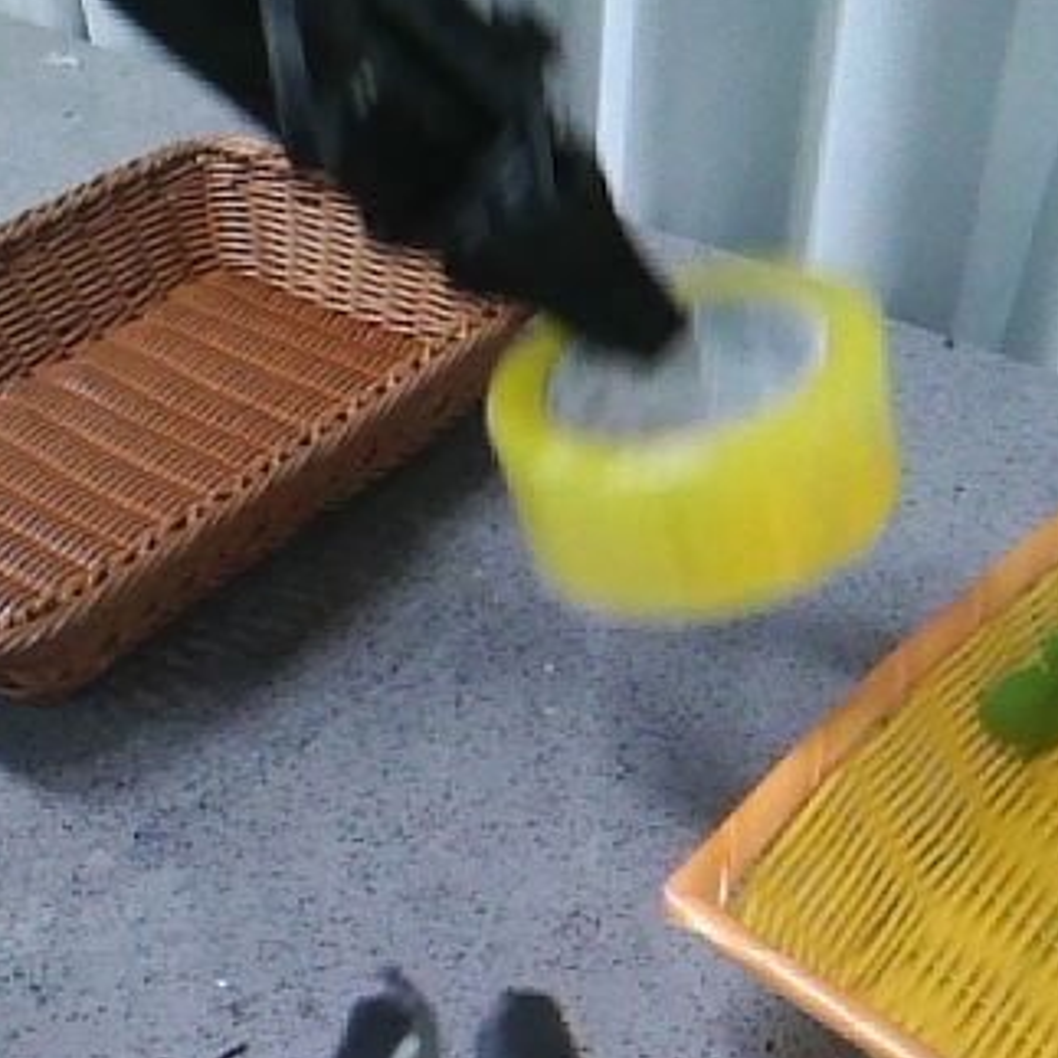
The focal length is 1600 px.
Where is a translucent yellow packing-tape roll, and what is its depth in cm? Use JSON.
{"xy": [702, 519], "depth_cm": 39.0}
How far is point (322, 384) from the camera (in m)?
0.72
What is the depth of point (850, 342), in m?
0.41
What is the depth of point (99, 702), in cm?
58.3
